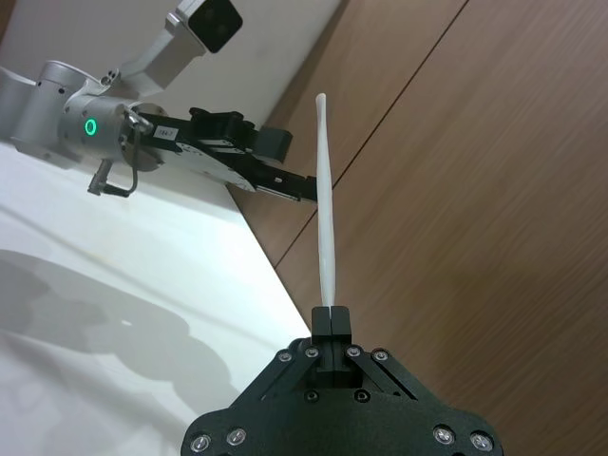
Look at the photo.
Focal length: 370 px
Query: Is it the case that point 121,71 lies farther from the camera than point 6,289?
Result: Nope.
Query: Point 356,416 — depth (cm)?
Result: Approx. 10.6 cm.
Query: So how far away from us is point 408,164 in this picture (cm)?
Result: Approx. 61.3 cm.
